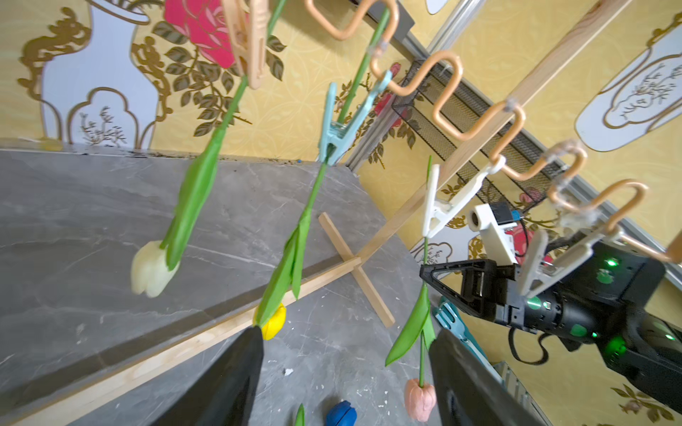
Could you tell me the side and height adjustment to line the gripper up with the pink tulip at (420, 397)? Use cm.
9 right and 22 down
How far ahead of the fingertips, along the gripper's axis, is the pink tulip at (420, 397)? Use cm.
9
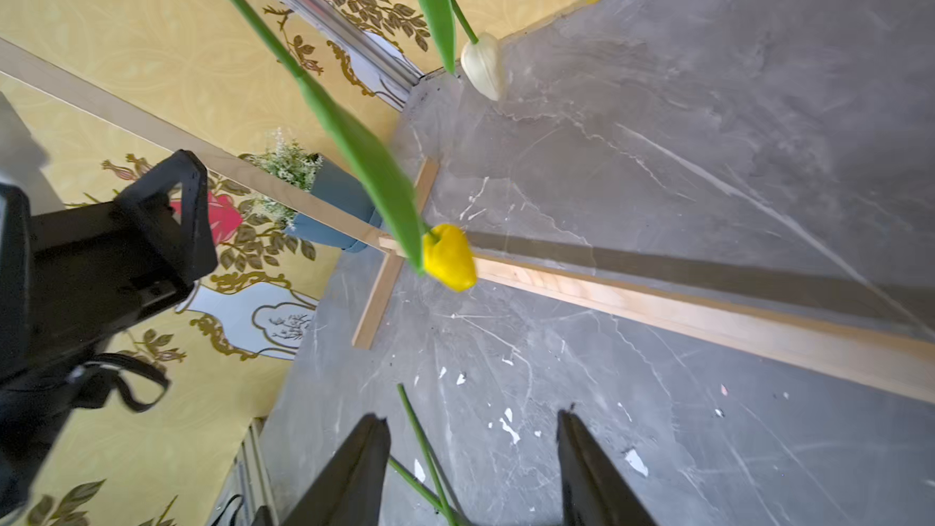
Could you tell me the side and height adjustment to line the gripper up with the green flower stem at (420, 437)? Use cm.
4 left and 24 down
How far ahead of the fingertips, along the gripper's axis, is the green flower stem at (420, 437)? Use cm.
17
